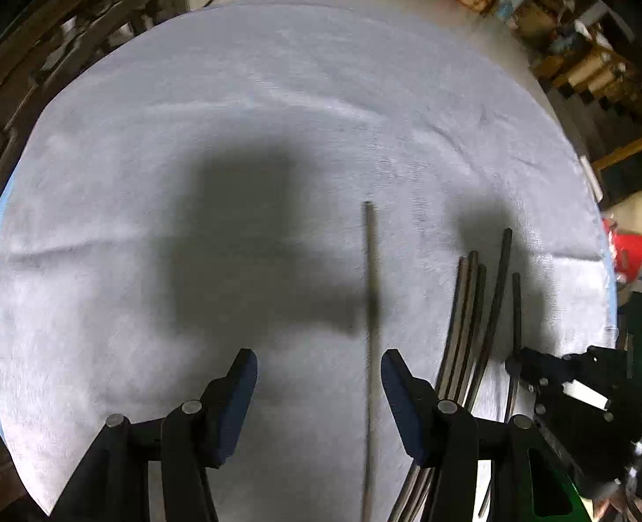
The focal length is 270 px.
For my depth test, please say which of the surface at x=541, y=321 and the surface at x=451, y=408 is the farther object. the surface at x=541, y=321
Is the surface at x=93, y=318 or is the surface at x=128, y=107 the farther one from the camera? the surface at x=128, y=107
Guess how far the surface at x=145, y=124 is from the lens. 0.150 m
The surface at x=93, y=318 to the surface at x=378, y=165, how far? 0.207 m
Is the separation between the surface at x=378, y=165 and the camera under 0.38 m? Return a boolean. true
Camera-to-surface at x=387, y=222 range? 0.162 m
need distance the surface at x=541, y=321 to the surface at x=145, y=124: 0.356 m
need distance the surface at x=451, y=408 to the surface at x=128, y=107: 0.273 m
